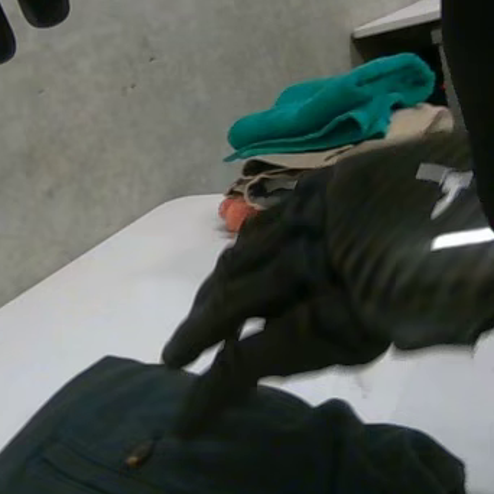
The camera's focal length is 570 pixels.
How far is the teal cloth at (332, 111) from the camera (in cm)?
67.4
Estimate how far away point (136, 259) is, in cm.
76.1
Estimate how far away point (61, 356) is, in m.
0.557
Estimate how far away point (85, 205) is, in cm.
87.2
